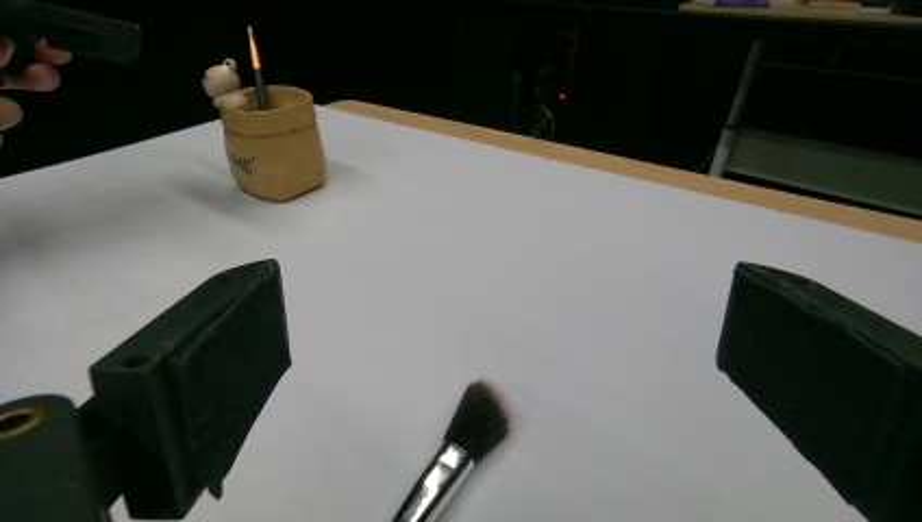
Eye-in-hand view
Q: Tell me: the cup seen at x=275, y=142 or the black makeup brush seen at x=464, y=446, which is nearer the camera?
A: The black makeup brush
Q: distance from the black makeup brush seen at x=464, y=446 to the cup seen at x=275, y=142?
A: 29 cm
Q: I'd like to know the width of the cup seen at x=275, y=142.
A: 8 cm
